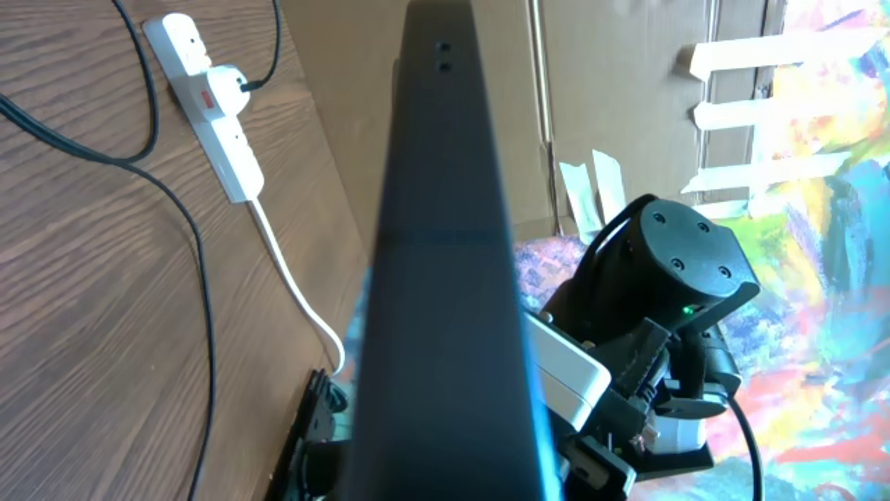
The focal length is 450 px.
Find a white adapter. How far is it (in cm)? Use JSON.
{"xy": [205, 85], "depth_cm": 46.2}
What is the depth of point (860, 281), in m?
1.072
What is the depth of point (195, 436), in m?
0.425
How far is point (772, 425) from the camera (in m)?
1.314
